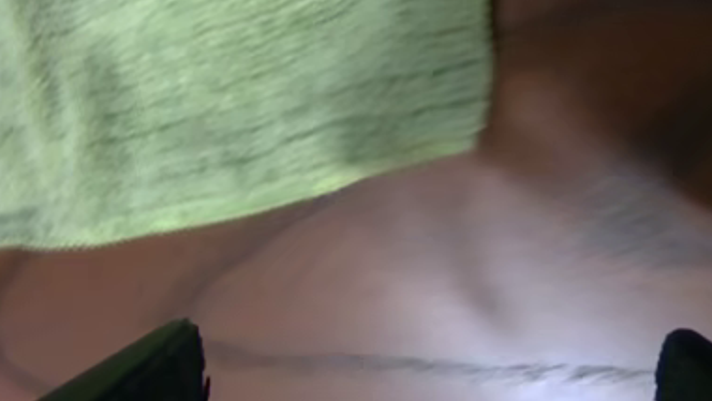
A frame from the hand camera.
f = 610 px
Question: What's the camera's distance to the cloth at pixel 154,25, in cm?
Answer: 16.7 centimeters

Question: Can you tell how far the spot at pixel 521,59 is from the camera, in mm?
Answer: 125 millimeters

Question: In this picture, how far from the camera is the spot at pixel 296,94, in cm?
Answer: 14.9 centimeters

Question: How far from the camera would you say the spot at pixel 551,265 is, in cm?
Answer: 13.2 centimeters

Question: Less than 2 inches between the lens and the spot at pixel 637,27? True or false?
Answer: False

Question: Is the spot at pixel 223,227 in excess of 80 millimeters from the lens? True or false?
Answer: True

